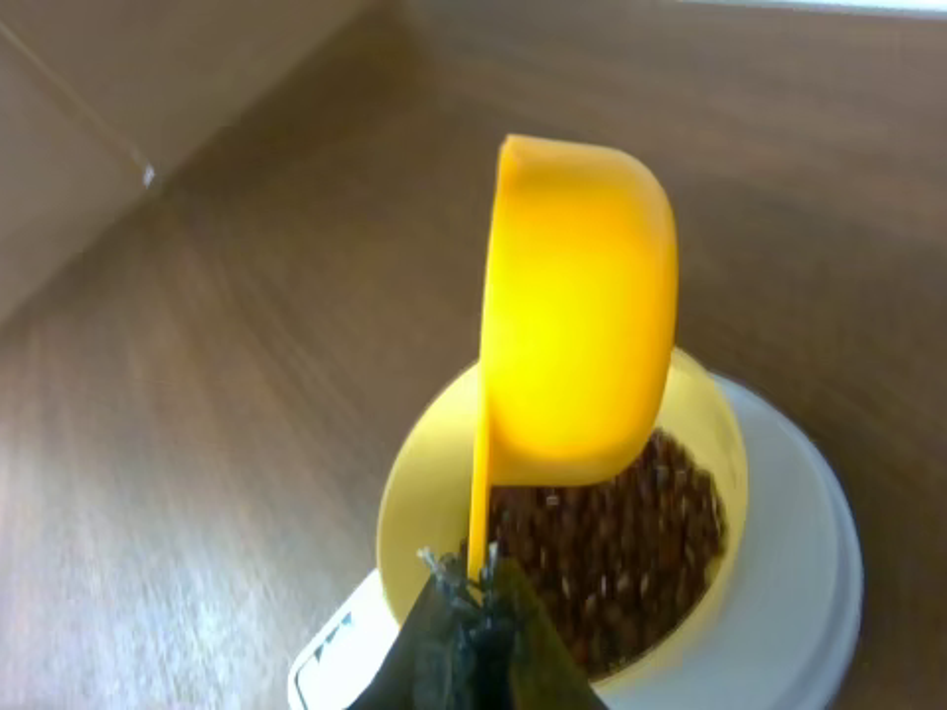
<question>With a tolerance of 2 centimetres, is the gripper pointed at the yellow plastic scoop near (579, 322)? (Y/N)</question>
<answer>N</answer>
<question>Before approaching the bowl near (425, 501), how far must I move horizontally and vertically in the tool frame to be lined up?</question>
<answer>left 2.3 centimetres, down 7.2 centimetres</answer>
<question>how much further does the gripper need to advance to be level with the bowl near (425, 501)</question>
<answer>about 11.5 centimetres</answer>
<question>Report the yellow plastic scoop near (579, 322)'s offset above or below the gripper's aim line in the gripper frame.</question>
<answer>up 3.0 centimetres</answer>
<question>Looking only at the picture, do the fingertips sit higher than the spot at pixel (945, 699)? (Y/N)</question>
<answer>Y</answer>
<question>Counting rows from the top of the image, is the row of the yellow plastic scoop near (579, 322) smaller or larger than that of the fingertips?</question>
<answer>smaller</answer>
